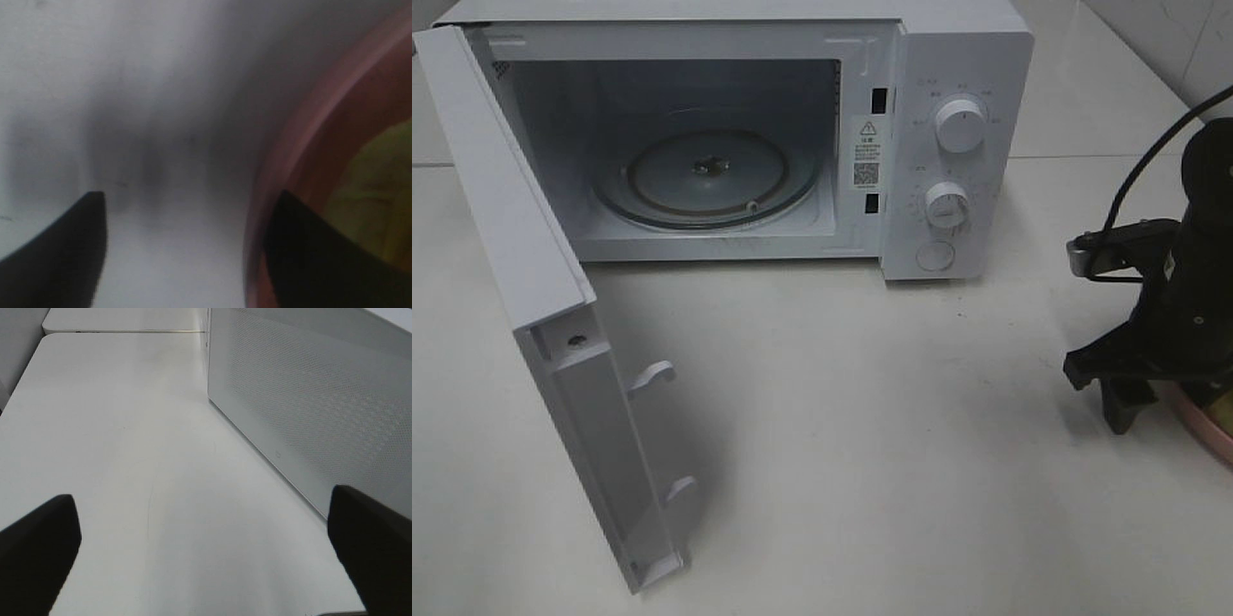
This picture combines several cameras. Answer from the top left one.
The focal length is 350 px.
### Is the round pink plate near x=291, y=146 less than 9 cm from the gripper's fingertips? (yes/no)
Yes

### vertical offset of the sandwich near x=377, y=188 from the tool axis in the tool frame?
1.2 cm up

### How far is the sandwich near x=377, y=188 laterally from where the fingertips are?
6.1 cm to the right

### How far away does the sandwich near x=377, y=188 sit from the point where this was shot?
11.4 cm

